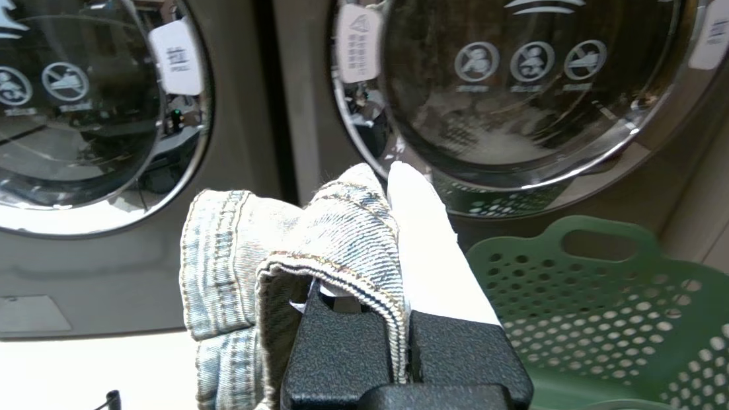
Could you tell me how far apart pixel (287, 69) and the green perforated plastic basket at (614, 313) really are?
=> about 62.5 centimetres
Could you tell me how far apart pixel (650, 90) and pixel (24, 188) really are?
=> about 93.9 centimetres
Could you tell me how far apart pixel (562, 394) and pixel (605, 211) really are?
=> about 32.9 centimetres
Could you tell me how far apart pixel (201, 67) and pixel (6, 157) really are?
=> about 33.9 centimetres
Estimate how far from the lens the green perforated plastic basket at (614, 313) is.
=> about 69.8 centimetres
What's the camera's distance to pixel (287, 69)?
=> about 58.2 centimetres
